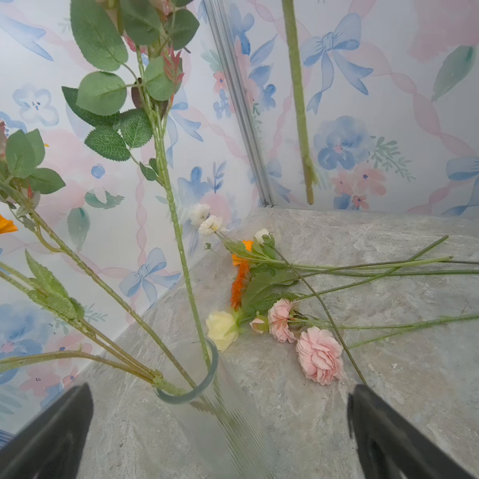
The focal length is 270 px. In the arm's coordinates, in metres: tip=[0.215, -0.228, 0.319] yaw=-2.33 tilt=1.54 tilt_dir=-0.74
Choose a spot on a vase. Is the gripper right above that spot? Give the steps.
Vase: pixel (215, 414)
Spot straight below the gripper: below the picture
Error right in the picture ≈ -0.062 m
Error up in the picture ≈ 0.099 m
Picture right, in the arm's axes = (cos(yaw), sin(yaw)) = (cos(-2.33), sin(-2.33)) = (-0.688, -0.725)
Picture up, in the arm's axes = (-sin(yaw), cos(yaw)) = (0.725, -0.688)
Move = error right × picture right + error up × picture up = -0.062 × (-0.688, -0.725) + 0.099 × (0.725, -0.688) = (0.114, -0.023) m
Goal = tip + move = (0.215, -0.228) + (0.114, -0.023) = (0.329, -0.251) m
Distance to move = √(0.114² + (-0.023)²) = 0.116 m
Lined up (within 0.02 m)? 0.116 ≥ 0.02, so no
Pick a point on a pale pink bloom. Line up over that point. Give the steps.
Pale pink bloom: pixel (279, 313)
Spot straight below the gripper: below the picture
Error right in the picture ≈ 0.020 m
Error up in the picture ≈ 0.292 m
Picture right, in the arm's axes = (cos(yaw), sin(yaw)) = (cos(-2.33), sin(-2.33)) = (-0.688, -0.725)
Picture up, in the arm's axes = (-sin(yaw), cos(yaw)) = (0.725, -0.688)
Move = error right × picture right + error up × picture up = 0.020 × (-0.688, -0.725) + 0.292 × (0.725, -0.688) = (0.198, -0.215) m
Goal = tip + move = (0.215, -0.228) + (0.198, -0.215) = (0.413, -0.443) m
Distance to move = √(0.198² + (-0.215)²) = 0.292 m
Already lined up (within 0.02 m)? 0.292 ≥ 0.02, so no
